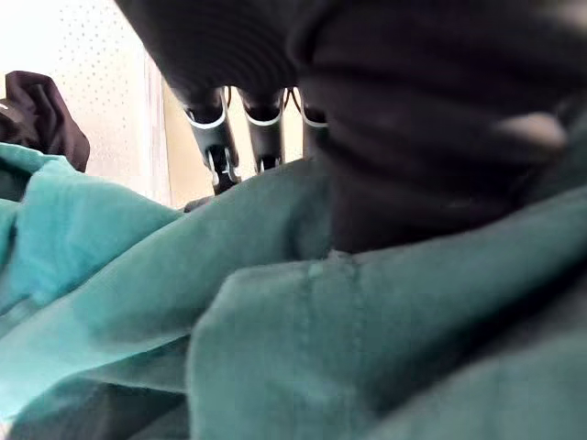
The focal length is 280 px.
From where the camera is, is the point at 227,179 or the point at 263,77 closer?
the point at 263,77

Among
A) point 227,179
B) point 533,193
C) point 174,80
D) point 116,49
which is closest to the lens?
point 533,193

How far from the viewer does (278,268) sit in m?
0.06

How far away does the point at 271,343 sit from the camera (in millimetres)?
53

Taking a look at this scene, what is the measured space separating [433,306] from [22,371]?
128mm

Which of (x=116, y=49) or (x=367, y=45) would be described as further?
(x=116, y=49)

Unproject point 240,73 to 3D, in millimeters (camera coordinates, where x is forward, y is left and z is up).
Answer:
(68, 15, 38)

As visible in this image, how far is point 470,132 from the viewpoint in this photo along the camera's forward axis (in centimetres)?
5.0

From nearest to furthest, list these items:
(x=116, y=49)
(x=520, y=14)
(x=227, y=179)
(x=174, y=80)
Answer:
(x=520, y=14) → (x=174, y=80) → (x=227, y=179) → (x=116, y=49)

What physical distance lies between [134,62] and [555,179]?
1.212 feet

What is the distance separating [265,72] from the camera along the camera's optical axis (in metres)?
0.07

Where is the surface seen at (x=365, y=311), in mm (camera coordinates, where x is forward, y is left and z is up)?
(45, -11, -13)

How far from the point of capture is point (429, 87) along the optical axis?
4.7 cm

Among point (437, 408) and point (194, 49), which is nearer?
point (437, 408)

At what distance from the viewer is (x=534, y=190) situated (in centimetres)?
5.2

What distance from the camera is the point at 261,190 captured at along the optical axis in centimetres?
8.1

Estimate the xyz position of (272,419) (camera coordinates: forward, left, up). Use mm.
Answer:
(53, 5, -36)

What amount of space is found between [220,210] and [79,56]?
32.5 cm

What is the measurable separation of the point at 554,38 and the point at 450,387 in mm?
46

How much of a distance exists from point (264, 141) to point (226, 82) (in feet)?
0.17

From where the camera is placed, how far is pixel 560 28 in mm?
30

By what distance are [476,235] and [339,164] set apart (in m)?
0.03

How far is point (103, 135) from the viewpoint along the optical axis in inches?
12.39
